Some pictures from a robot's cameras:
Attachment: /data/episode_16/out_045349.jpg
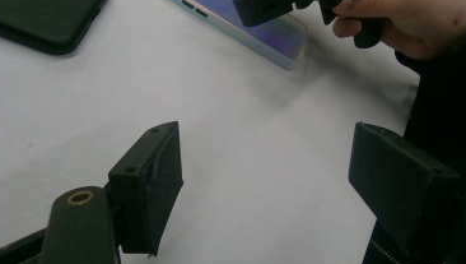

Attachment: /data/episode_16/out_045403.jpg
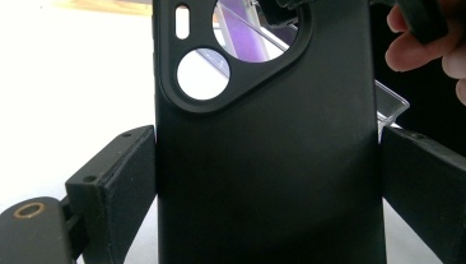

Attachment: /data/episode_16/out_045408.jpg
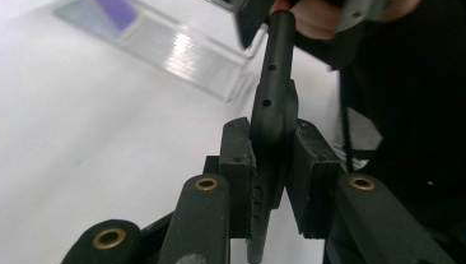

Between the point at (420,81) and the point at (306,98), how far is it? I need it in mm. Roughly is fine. 198 mm
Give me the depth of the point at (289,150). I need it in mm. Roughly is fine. 95 mm
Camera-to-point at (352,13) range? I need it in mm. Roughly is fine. 114 mm
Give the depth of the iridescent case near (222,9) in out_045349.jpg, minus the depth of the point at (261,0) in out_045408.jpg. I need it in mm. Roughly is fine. 104 mm
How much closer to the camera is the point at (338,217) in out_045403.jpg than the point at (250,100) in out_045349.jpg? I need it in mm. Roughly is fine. 129 mm
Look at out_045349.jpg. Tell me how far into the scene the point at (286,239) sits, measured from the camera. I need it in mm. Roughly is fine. 169 mm
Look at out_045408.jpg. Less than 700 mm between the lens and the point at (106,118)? yes
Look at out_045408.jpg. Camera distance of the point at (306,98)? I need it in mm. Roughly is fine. 441 mm
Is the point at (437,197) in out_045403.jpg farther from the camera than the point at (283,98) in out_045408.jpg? no
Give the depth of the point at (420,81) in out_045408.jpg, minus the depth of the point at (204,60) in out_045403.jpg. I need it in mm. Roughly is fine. -113 mm
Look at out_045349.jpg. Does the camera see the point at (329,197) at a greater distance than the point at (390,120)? no
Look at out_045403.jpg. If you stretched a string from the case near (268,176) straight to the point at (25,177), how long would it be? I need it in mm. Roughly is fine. 153 mm
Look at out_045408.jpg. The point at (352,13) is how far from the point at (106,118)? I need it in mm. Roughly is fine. 251 mm
